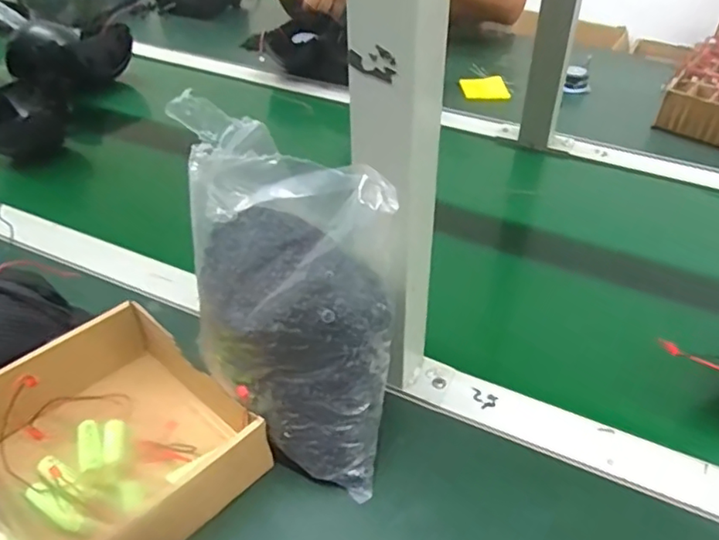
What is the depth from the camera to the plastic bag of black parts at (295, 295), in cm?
37.4
